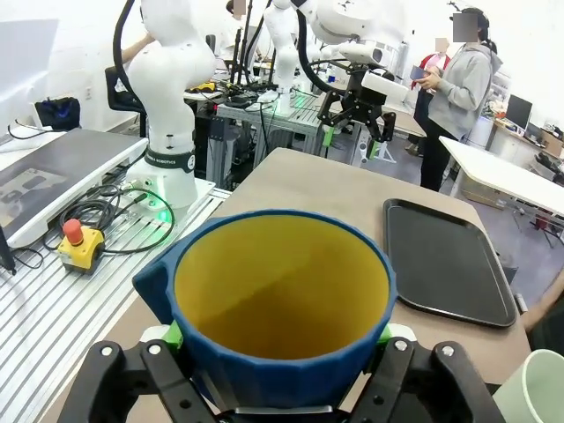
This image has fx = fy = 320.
Of the spot at pixel (477, 271) and the spot at pixel (111, 106), the camera is closer to the spot at pixel (477, 271).
Along the camera's viewing axis, the spot at pixel (115, 13) is 7.5ft out.
The camera's distance to the spot at pixel (187, 41) comes out to 2.0ft.
The front-to-back separation from the spot at pixel (248, 112) back to the spot at pixel (82, 62) is 1.7ft.
